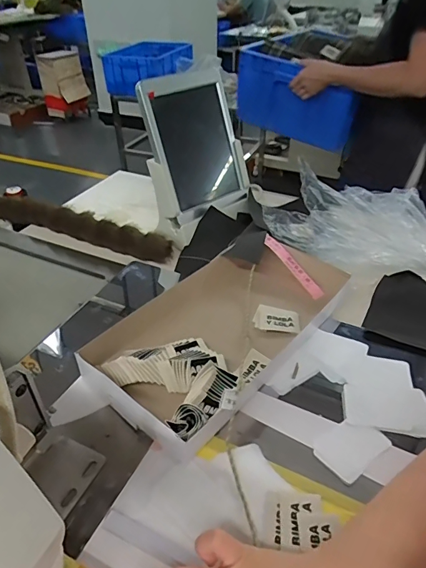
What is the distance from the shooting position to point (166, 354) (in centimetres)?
45.3

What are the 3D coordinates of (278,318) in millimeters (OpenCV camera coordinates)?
(81, 42, 520)

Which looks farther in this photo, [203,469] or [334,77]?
[334,77]

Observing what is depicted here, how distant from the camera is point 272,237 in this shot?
1.955ft

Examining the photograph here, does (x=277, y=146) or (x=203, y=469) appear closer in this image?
(x=203, y=469)

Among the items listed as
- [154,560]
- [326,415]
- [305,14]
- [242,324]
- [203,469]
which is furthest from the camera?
[305,14]

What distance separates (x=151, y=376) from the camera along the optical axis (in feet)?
1.443

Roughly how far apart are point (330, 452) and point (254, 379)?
0.338 feet

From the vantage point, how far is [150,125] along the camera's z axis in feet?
1.955

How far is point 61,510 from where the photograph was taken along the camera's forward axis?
315 mm

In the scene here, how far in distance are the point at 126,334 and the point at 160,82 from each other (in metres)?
0.343

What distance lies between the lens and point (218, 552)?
0.922 feet

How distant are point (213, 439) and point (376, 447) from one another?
0.495ft

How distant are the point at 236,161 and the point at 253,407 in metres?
0.410

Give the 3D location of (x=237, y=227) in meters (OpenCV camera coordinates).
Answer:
(0.040, -0.091, 0.688)

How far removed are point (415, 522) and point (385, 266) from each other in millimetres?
355

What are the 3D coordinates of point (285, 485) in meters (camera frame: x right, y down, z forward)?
(0.062, 0.171, 0.361)

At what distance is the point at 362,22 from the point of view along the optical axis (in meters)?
1.930

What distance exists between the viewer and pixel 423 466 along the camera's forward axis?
329 millimetres

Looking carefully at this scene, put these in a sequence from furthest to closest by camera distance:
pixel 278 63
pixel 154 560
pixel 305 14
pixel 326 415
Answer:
pixel 305 14 → pixel 278 63 → pixel 326 415 → pixel 154 560

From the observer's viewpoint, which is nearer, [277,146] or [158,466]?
[158,466]

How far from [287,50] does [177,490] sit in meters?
1.212

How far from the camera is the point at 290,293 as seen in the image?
22.14 inches
